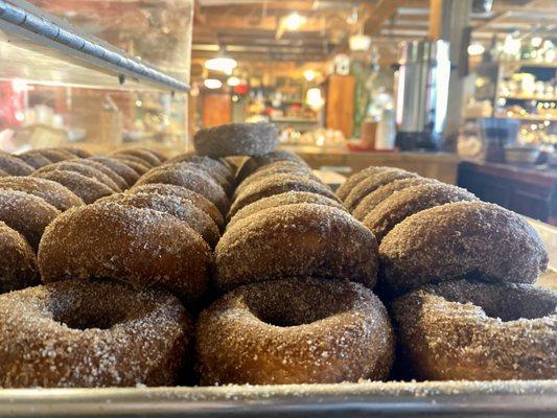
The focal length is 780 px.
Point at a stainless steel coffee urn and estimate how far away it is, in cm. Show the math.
Position in the image: (421, 93)
Edge pixels: (417, 147), (425, 41)
Span in pixels = √((425 - 417)² + (147 - 41)²) = 106 px
True span ≈ 58.5 cm
Depth = focal length · true span / span in pixels = 780 · 58.5 / 106 = 430.5 cm
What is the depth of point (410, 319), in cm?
164.1
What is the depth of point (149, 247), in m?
1.65
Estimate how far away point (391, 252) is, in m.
1.73
